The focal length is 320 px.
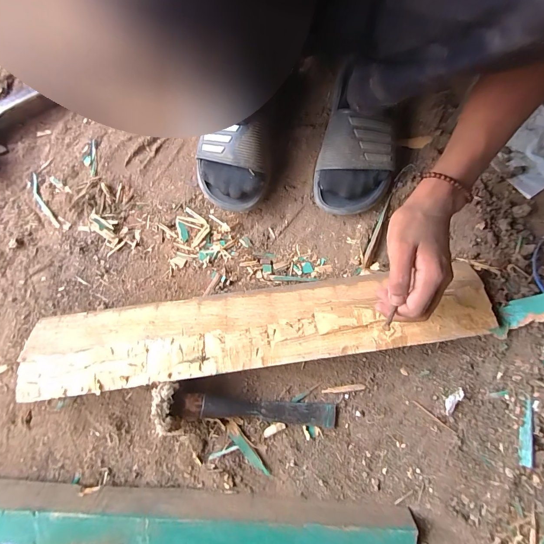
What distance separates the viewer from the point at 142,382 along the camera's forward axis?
1.228 ft

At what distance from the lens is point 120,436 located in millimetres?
405

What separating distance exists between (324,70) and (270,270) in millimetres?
367

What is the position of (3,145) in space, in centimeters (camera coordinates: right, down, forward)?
(-41.0, -19.6, 49.7)

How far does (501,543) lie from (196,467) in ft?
1.147

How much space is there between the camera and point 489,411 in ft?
1.302

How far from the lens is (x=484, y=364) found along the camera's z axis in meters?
0.409

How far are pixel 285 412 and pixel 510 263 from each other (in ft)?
1.179

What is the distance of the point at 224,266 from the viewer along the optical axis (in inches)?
17.53

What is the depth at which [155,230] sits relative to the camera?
46.5 cm

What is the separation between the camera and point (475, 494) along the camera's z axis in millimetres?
372

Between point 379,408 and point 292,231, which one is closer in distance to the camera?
point 379,408

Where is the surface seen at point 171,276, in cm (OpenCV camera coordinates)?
(-13.8, 0.4, 45.0)

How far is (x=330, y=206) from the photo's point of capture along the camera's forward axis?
17.77 inches

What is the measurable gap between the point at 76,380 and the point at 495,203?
0.597 m

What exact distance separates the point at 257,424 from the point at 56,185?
17.52 inches

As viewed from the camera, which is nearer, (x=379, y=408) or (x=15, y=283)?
(x=379, y=408)

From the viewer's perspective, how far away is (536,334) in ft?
1.289

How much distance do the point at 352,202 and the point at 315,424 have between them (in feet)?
0.968

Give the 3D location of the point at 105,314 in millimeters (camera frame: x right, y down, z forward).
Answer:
(-208, 51, 415)

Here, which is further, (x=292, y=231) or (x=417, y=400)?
(x=292, y=231)
